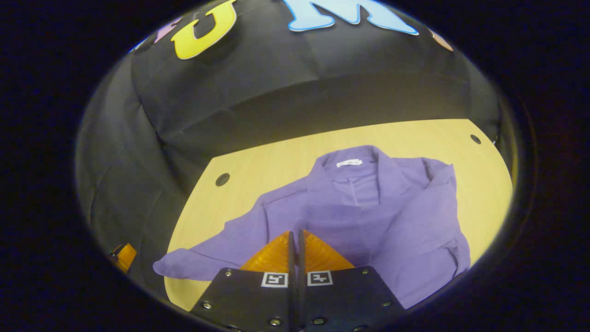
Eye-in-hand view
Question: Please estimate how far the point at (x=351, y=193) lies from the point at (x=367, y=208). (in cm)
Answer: About 4.7 centimetres, straight-line.

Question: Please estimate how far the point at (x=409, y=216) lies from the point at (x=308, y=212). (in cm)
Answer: About 17.0 centimetres, straight-line.

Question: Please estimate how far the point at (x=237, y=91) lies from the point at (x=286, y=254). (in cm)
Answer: About 43.6 centimetres, straight-line.

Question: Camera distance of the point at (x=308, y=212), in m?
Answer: Maybe 0.241 metres.

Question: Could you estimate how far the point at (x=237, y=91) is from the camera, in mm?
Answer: 341 millimetres, roughly.

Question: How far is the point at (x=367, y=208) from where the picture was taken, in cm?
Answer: It's about 21.8 centimetres away.

